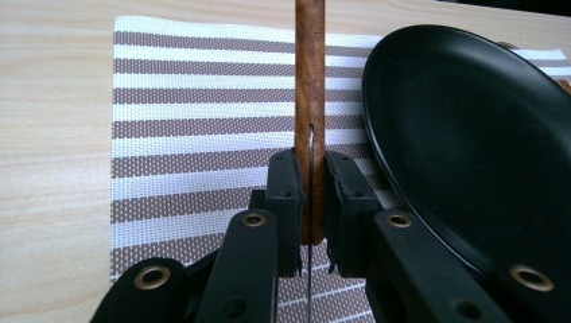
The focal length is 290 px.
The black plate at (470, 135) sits 8.4 inches from the camera.
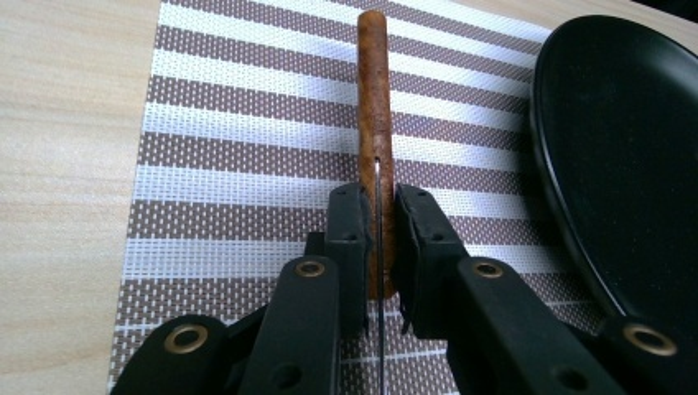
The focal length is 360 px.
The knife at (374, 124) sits 3.9 inches from the camera.
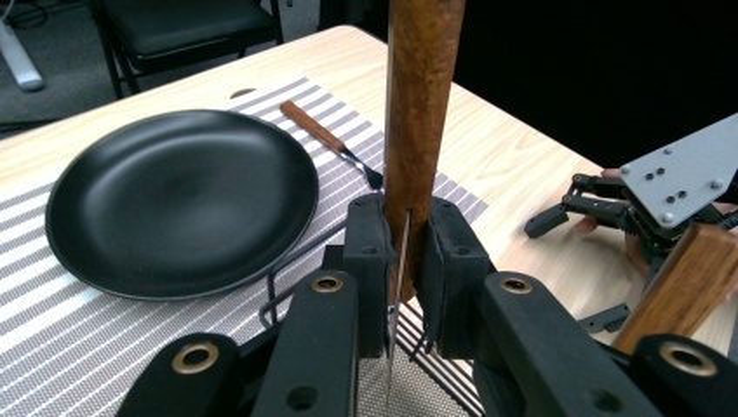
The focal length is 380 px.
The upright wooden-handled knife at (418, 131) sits 3.0 inches from the camera.
